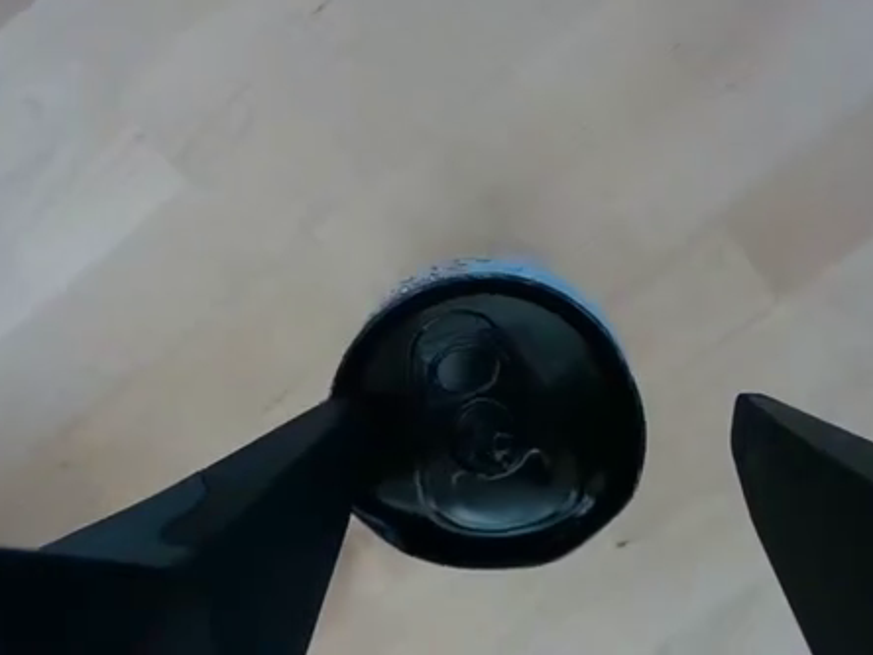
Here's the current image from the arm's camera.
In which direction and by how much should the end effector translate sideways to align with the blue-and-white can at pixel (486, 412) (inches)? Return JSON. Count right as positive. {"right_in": -0.4}
